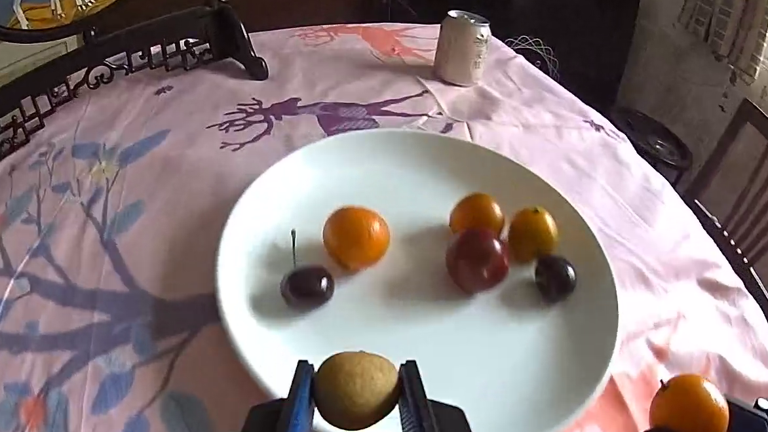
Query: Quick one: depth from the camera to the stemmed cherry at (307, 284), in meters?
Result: 0.220m or so.
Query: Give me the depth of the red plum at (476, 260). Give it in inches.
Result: Around 9.0in.
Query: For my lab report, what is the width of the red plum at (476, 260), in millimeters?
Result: I'd estimate 35mm.
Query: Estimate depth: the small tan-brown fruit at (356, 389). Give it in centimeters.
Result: Maybe 11.0cm.
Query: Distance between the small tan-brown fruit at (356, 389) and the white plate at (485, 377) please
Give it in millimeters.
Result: About 132mm apart.
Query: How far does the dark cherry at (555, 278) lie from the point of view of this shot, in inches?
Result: 9.4in from the camera.
